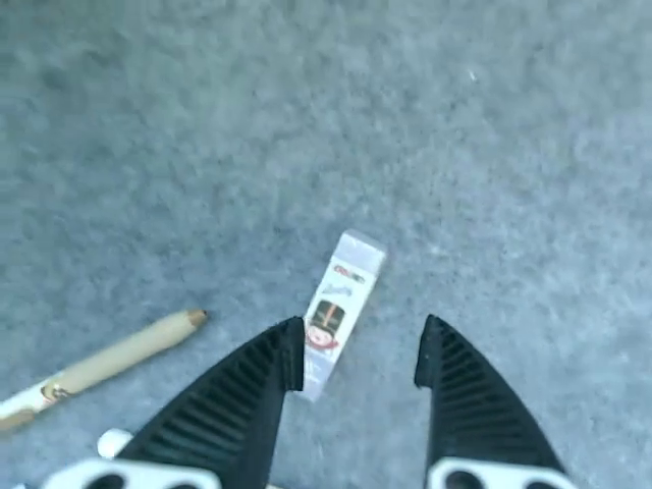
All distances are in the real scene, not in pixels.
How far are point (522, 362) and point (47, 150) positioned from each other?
19.5 centimetres

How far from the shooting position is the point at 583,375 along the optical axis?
160 millimetres

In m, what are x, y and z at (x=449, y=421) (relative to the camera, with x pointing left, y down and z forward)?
(-0.021, 0.034, 0.088)

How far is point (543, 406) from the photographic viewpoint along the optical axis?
0.537ft

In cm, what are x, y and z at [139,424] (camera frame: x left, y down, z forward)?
(8.4, 7.6, 19.5)

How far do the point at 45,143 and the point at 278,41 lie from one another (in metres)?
0.100

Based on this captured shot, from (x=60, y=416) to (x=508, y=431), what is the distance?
0.639 feet

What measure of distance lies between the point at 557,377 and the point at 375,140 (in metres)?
0.104

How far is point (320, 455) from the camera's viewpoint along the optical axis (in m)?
0.182

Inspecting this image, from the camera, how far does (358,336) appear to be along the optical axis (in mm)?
171

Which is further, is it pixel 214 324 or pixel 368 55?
pixel 214 324

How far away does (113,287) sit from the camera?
0.607 feet

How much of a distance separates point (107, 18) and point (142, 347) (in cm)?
12.2

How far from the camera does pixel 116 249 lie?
182 millimetres

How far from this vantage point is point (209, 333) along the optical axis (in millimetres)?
181

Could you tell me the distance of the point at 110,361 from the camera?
0.182m

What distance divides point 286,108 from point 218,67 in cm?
2.8

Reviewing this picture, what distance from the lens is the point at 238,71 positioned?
0.162 meters

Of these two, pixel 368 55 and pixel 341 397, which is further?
pixel 341 397

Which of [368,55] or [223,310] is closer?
[368,55]

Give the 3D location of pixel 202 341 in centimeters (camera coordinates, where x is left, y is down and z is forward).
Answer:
(5.4, 3.8, 18.3)
